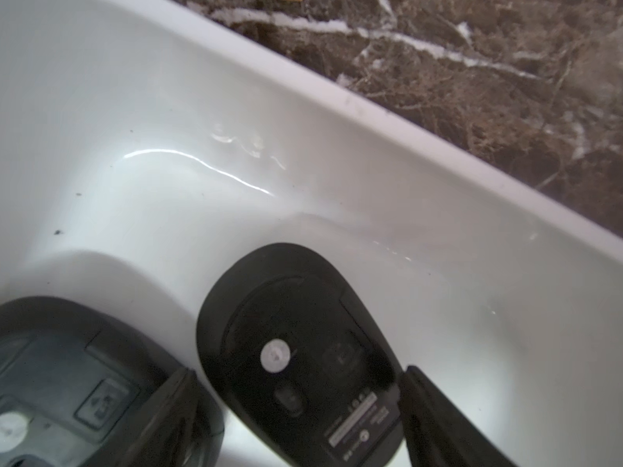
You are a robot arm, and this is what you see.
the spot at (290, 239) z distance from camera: 0.123m
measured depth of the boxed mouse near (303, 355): 0.094m
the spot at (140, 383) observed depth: 0.086m
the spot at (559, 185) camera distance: 0.154m
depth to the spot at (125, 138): 0.106m
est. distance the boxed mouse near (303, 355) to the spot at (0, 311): 0.100m
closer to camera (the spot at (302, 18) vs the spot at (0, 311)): the spot at (0, 311)
